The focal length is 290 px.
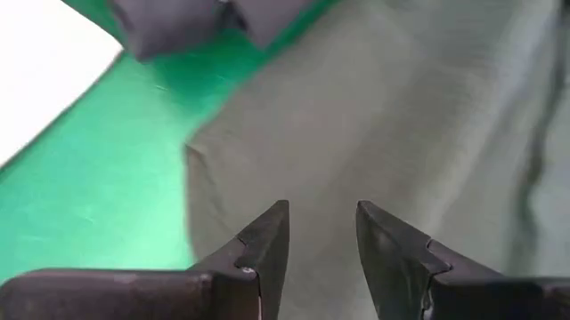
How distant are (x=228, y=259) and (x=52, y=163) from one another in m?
0.158

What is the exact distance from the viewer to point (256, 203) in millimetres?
169

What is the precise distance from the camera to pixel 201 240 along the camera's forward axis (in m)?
0.162

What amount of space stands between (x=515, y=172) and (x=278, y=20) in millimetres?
178

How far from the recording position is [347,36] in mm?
197

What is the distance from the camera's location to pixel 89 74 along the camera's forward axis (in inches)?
6.77

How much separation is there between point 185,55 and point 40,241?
0.437ft

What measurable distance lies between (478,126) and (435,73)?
0.047 metres

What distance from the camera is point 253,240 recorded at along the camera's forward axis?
71 millimetres

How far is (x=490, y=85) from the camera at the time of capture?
7.88 inches

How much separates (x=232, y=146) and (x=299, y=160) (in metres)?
0.042

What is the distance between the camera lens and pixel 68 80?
0.555 ft

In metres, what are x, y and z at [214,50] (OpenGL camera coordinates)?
(-0.047, 0.073, -0.185)

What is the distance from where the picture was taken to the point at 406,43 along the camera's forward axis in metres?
0.201

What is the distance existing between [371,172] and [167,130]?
12.7cm

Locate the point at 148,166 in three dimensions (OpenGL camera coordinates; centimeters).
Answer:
(-8.1, -0.2, -16.7)

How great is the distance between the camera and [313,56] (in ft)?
0.628

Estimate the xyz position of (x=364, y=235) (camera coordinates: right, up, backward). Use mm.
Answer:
(25, -23, -92)
